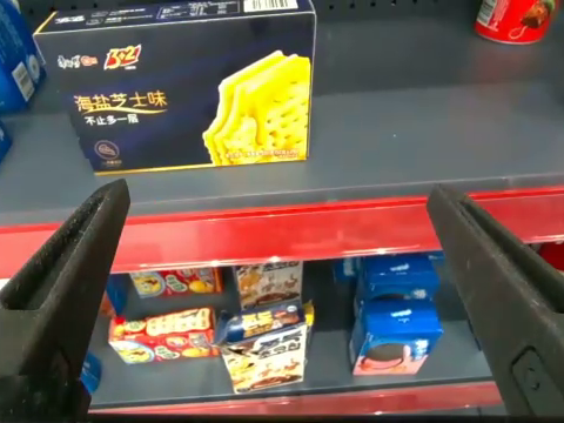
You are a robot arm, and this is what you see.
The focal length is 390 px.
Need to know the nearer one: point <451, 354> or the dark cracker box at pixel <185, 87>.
the dark cracker box at pixel <185, 87>
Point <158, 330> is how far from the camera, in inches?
21.1 inches
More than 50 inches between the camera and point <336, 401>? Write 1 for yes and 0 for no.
0
